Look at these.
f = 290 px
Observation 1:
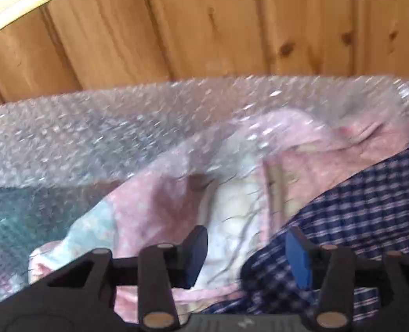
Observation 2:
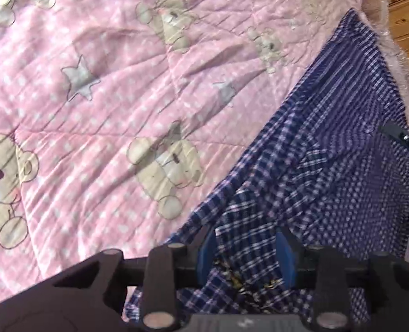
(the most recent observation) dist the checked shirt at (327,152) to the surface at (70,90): 30 centimetres
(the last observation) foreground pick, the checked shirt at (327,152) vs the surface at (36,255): the surface at (36,255)
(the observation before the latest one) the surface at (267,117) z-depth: 27 centimetres
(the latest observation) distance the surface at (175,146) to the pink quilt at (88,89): 8 centimetres
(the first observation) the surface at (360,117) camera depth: 26 centimetres
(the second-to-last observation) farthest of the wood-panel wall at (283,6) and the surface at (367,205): the wood-panel wall at (283,6)
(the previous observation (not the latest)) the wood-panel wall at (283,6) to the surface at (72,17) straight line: 19 centimetres
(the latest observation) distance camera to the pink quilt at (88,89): 20 centimetres
